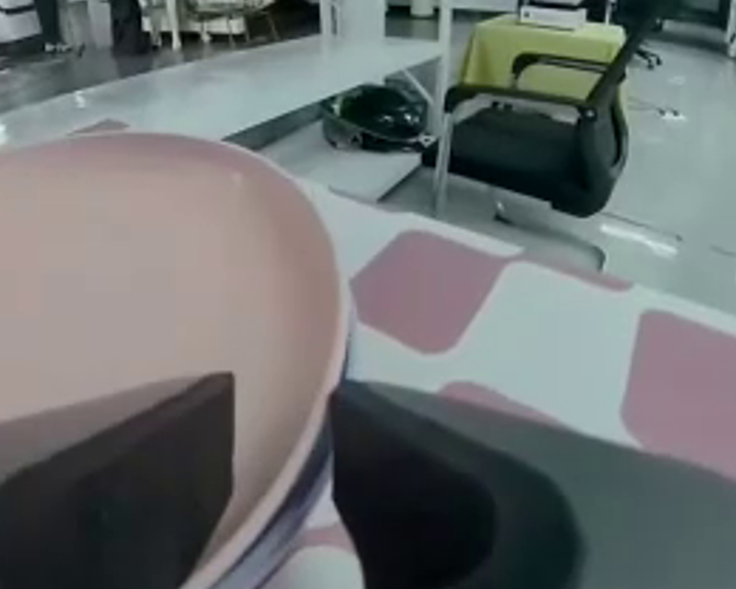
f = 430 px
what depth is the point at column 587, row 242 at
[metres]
Roughly 1.57 metres.
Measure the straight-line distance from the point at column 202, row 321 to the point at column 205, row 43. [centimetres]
Roughly 417 centimetres.
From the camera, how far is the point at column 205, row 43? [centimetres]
I'd estimate 331 centimetres.
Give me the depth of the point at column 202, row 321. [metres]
0.16 metres from the camera.
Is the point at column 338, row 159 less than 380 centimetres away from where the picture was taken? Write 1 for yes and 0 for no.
1
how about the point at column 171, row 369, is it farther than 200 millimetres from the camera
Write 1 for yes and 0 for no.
0
